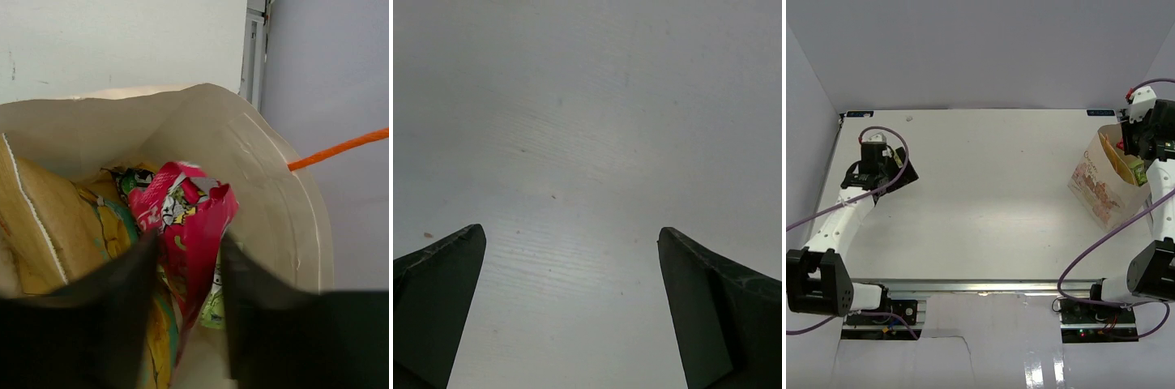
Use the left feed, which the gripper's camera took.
Question: lateral offset of the tan chip bag seen at (x=31, y=227) from the gripper fingers?
Answer: Left: 6.9 cm.

